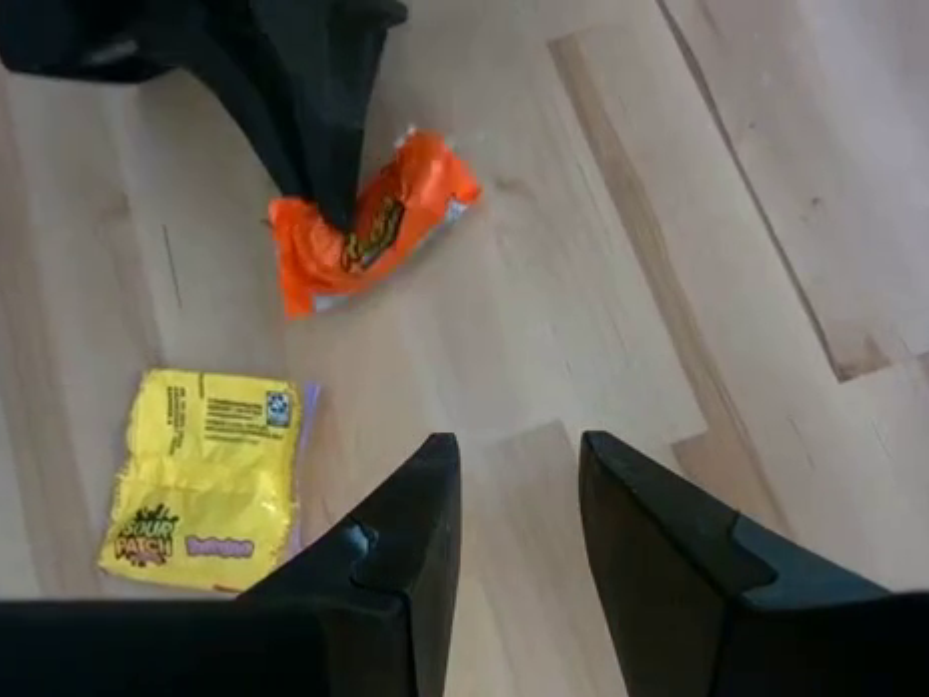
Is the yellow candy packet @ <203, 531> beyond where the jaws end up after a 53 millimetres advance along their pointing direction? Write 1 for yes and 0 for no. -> 1
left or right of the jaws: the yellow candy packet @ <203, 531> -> Left.
